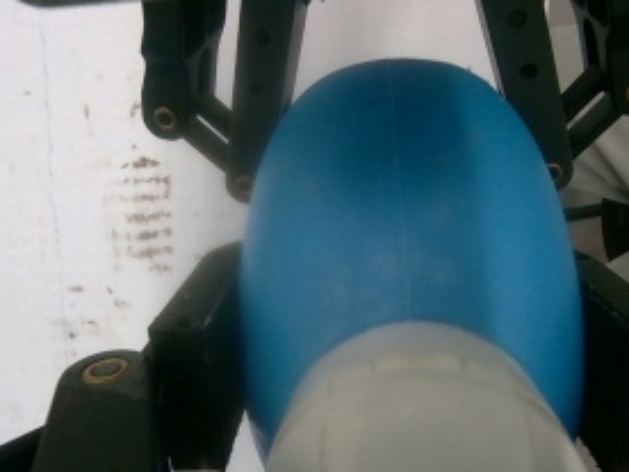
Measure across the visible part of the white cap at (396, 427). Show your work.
Physical size ≈ 3.1 cm
Edges: (281, 427), (561, 427)
Size in pixels = 561 − 281 = 280 px
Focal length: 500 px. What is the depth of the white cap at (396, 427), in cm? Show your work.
Distance = focal length × physical size ÷ size in pixels = 500 × 3.1 ÷ 280 = 5.5 cm
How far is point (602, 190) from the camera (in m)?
0.48
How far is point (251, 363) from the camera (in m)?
0.07
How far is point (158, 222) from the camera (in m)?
0.31
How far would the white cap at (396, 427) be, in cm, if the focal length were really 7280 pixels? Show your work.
Distance = focal length × physical size ÷ size in pixels = 7280 × 3.1 ÷ 280 = 80.6 cm
